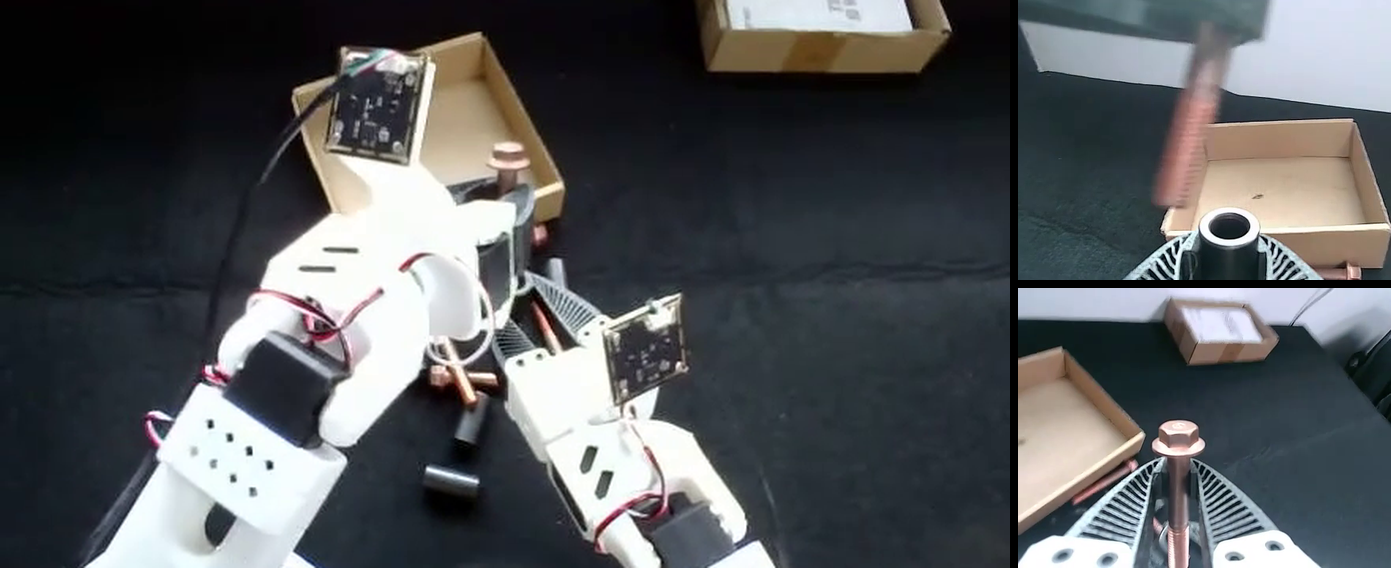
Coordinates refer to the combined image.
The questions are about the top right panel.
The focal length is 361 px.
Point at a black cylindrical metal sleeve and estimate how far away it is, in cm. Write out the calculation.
Location: (1228, 273)
Opposite edges: (1198, 264), (1258, 265)
Span in pixels = sqrt((1258 - 1198)**2 + (265 - 264)**2) = 60 px
True span ~ 2.0 cm
Distance = focal length * true span / span in pixels = 361 * 2.0 / 60 = 12.0 cm
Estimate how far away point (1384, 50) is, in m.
0.401
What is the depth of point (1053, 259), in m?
0.303
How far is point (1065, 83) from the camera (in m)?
0.615
